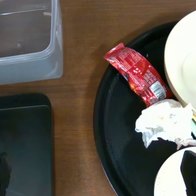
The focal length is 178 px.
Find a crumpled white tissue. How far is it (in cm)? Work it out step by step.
Position in the image: (165, 124)
Edges: (135, 128), (192, 121)
Apparent size = √((192 − 135)² + (128 − 121)²) = 57 px
Actual size ≈ 8.3 cm
Depth = focal length × actual size / apparent size = 178 × 8.3 / 57 = 25.9 cm
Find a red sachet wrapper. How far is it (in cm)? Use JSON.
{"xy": [138, 74], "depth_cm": 27.7}
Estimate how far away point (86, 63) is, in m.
0.325
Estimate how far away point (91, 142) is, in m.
0.280
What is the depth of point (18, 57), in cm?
22.5
